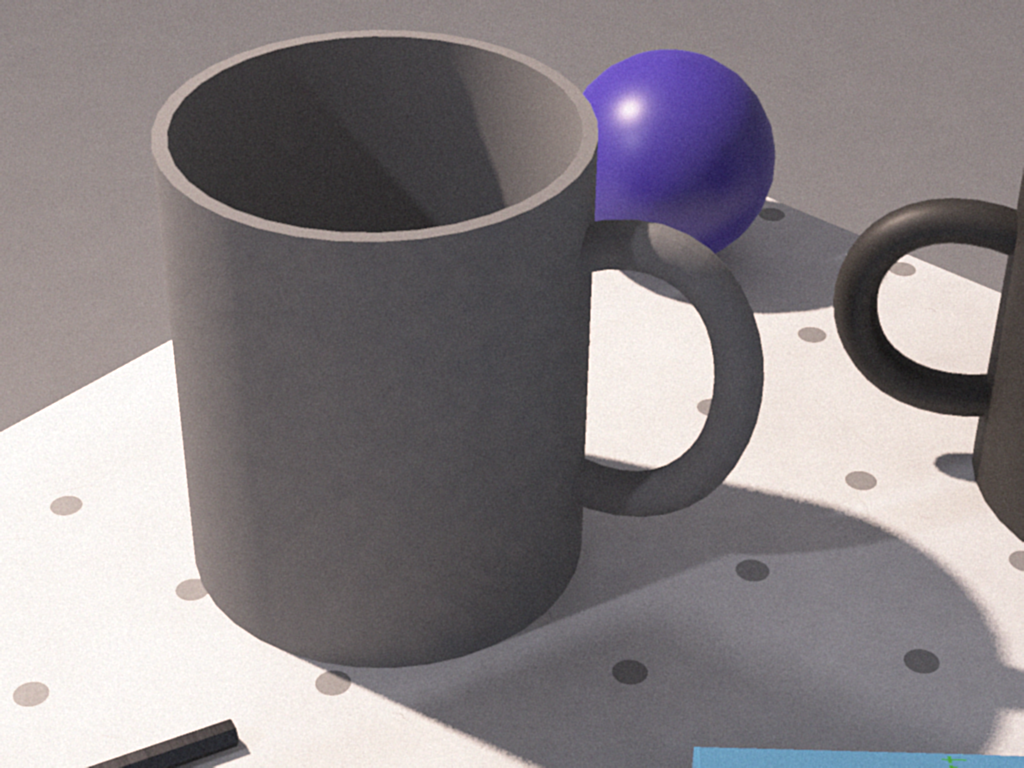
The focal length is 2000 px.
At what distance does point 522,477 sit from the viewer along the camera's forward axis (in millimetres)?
397

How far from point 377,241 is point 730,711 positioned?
0.407 ft

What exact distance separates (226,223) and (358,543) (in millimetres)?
72

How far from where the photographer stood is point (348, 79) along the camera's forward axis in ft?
1.395

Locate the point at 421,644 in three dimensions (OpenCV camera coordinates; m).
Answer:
(-0.019, 0.053, 0.409)

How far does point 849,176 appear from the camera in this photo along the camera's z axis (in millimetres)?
2466

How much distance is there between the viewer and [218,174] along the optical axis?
16.40 inches

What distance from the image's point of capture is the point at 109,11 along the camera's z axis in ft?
9.289

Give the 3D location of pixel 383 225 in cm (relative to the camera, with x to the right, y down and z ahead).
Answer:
(-2.9, -3.5, 44.7)

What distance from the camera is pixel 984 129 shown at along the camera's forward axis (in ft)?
8.435

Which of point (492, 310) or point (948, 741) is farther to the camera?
point (948, 741)

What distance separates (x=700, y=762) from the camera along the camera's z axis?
361mm

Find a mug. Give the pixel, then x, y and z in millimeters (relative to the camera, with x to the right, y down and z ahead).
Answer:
[406,352], at (-19, -6, 367)

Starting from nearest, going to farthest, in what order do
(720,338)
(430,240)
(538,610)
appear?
(430,240), (720,338), (538,610)

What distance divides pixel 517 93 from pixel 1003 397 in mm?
128

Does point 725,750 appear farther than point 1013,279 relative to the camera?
No

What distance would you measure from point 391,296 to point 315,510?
0.053m

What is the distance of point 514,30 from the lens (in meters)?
2.795
